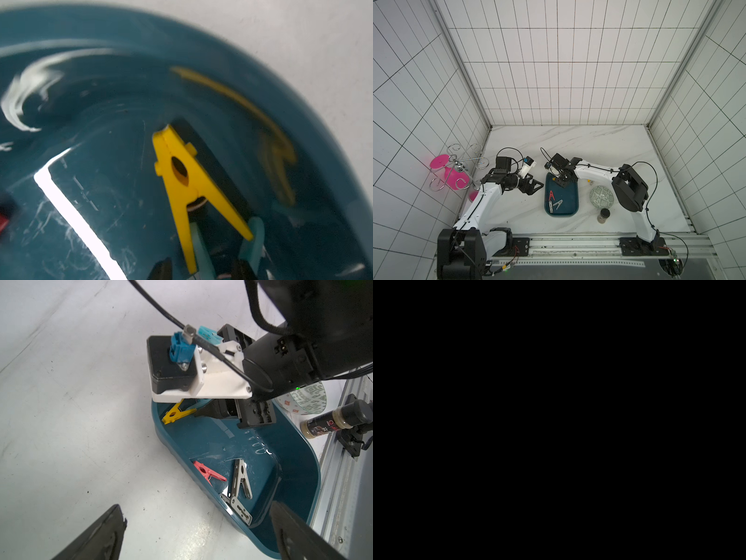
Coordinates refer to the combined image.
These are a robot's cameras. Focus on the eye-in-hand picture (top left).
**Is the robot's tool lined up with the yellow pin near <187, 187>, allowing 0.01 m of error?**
nope

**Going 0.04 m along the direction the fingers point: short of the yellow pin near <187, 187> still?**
nope

